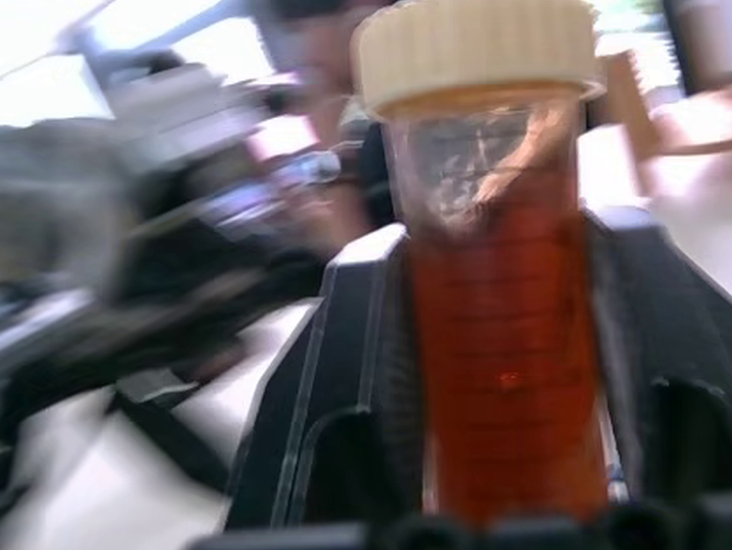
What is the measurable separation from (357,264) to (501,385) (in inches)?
0.92

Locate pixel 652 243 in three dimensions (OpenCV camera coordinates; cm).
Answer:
(3.4, -0.4, 8.0)

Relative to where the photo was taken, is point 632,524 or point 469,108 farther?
point 469,108

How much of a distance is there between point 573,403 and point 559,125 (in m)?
0.035

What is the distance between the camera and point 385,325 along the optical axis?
0.079 metres

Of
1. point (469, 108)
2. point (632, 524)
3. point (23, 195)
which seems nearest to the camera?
point (632, 524)

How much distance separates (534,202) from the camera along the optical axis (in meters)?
0.082

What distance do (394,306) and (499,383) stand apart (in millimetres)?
16

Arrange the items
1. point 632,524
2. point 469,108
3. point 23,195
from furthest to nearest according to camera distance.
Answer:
point 23,195
point 469,108
point 632,524

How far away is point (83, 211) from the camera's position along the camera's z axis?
0.783 feet

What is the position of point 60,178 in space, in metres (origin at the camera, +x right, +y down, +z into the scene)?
(-0.105, -0.034, 0.247)

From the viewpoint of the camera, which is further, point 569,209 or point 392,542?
point 569,209

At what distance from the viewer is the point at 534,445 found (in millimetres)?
87

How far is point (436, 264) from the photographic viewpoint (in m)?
0.087

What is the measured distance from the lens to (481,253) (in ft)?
0.275

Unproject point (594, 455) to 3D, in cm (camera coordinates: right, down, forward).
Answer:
(3.0, 2.4, 9.2)

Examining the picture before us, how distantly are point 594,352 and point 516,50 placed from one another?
4.0cm

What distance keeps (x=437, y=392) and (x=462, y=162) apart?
29mm

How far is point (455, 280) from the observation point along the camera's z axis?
3.37 inches

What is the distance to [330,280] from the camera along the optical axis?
0.086 m

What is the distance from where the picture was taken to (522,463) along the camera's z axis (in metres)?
0.088

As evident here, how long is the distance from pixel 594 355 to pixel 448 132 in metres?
0.034
